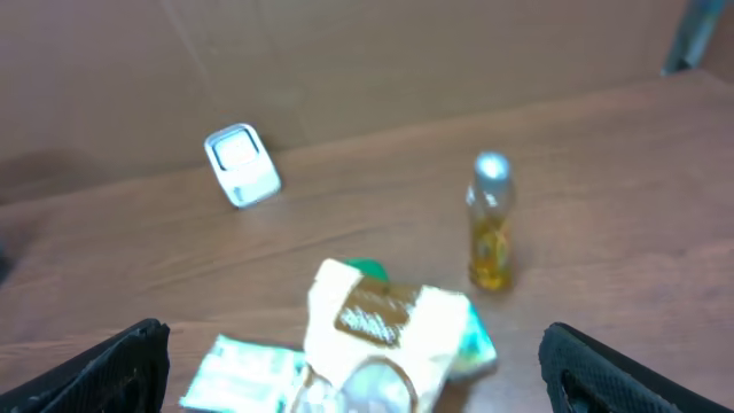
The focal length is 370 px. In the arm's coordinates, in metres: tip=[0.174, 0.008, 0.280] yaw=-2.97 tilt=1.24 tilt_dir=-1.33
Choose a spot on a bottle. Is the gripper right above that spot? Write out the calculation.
Bottle: pixel (490, 195)
Going straight down, the gripper lands: below the image
Gap right in the image ≈ 0.086 m
Gap up in the image ≈ 0.213 m
Image right, in the arm's axes = (cos(yaw), sin(yaw)) = (cos(-2.97), sin(-2.97)) = (-0.985, -0.171)
Image up, in the arm's axes = (-sin(yaw), cos(yaw)) = (0.171, -0.985)
Move = gap right * image right + gap up * image up = 0.086 * (-0.985, -0.171) + 0.213 * (0.171, -0.985) = (-0.048, -0.225) m
Goal = tip + move = (0.174, 0.008) + (-0.048, -0.225) = (0.126, -0.217) m
Distance to move = sqrt((-0.048)^2 + (-0.225)^2) = 0.230 m
Lined up (within 0.02 m)? 0.230 >= 0.02, so no
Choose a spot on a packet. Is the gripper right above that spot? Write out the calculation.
Packet: pixel (385, 328)
Going straight down, the gripper lands: below the image
Gap right in the image ≈ -0.024 m
Gap up in the image ≈ 0.113 m
Image right, in the arm's axes = (cos(yaw), sin(yaw)) = (cos(-2.97), sin(-2.97)) = (-0.985, -0.171)
Image up, in the arm's axes = (-sin(yaw), cos(yaw)) = (0.171, -0.985)
Move = gap right * image right + gap up * image up = -0.024 * (-0.985, -0.171) + 0.113 * (0.171, -0.985) = (0.043, -0.107) m
Goal = tip + move = (0.174, 0.008) + (0.043, -0.107) = (0.217, -0.099) m
Distance to move = sqrt(0.043^2 + (-0.107)^2) = 0.115 m
Lined up (within 0.02 m)? 0.115 >= 0.02, so no
